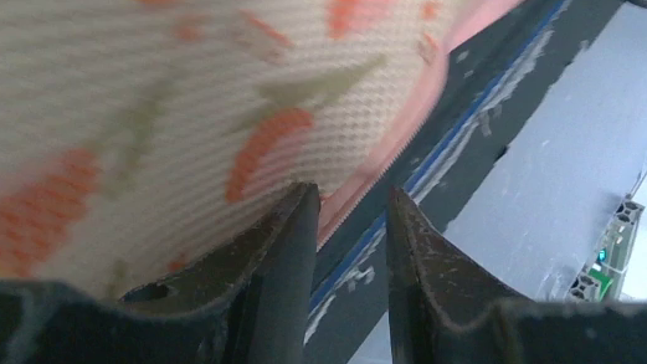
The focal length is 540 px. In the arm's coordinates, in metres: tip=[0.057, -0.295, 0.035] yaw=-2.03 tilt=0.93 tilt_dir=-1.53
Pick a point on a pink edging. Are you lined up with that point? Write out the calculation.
Pink edging: pixel (374, 158)
Where the gripper would land if lowered straight down: (313, 174)
Gap right in the picture ~ 0.028 m
Gap up in the picture ~ -0.006 m (as if seen from straight overhead; perspective puts the point's pixel above the landing spot)
Picture right, in the arm's axes = (cos(yaw), sin(yaw)) = (cos(-2.03), sin(-2.03)) = (-0.443, -0.896)
Picture up, in the arm's axes = (-sin(yaw), cos(yaw)) = (0.896, -0.443)
Move = gap right * picture right + gap up * picture up = 0.028 * (-0.443, -0.896) + (-0.006) * (0.896, -0.443) = (-0.018, -0.022) m
New position = tip + move = (0.057, -0.295) + (-0.018, -0.022) = (0.039, -0.317) m
Length of the move = sqrt((-0.018)**2 + (-0.022)**2) = 0.028 m
Lined up (within 0.02 m)? 0.028 >= 0.02, so no
